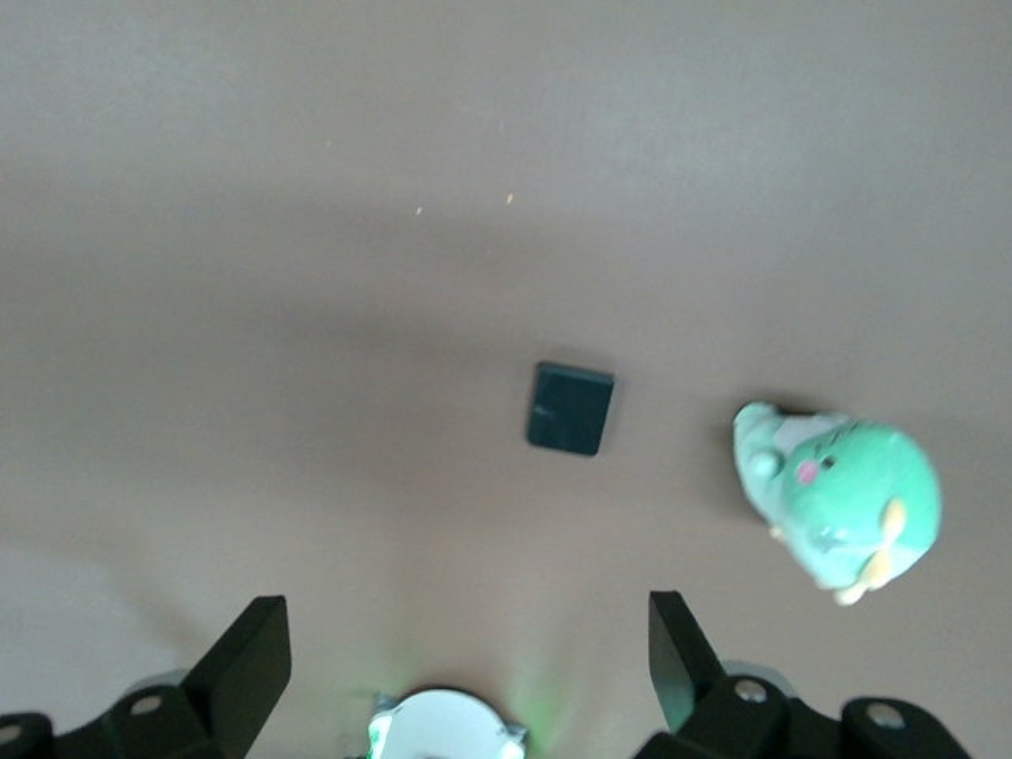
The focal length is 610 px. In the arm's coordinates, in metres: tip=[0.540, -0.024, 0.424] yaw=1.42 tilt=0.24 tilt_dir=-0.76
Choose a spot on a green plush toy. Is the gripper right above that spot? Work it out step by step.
Green plush toy: at (845, 490)
Where the gripper would land: (555, 307)
Gap right in the image ~ 0.208 m
Gap up in the image ~ -0.095 m
Image right, in the arm's axes = (cos(yaw), sin(yaw)) = (cos(1.42), sin(1.42)) = (0.150, 0.989)
Image up, in the arm's axes = (-sin(yaw), cos(yaw)) = (-0.989, 0.150)
Move = gap right * image right + gap up * image up = 0.208 * (0.150, 0.989) + (-0.095) * (-0.989, 0.150) = (0.125, 0.191) m
Goal = tip + move = (0.540, -0.024) + (0.125, 0.191) = (0.665, 0.167) m
Distance to move = sqrt(0.125**2 + 0.191**2) = 0.228 m
Lined up (within 0.02 m)? 0.228 >= 0.02, so no
